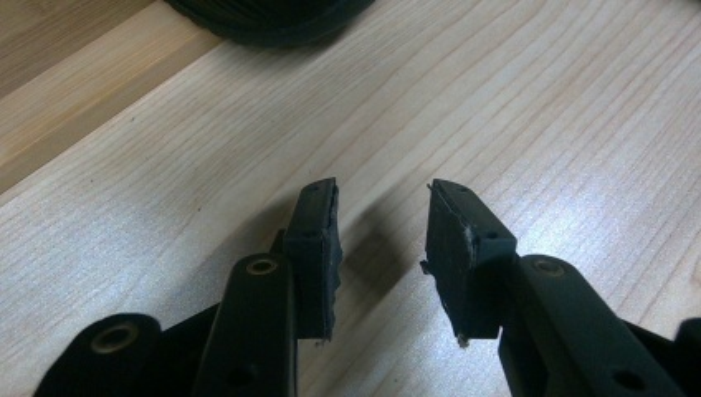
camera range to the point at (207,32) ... 126 mm.
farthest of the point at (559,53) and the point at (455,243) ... The point at (559,53).
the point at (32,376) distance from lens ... 105 mm.
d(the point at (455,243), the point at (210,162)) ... 86 mm.
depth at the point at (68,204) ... 117 mm.
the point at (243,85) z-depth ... 130 mm.
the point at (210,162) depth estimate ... 123 mm.
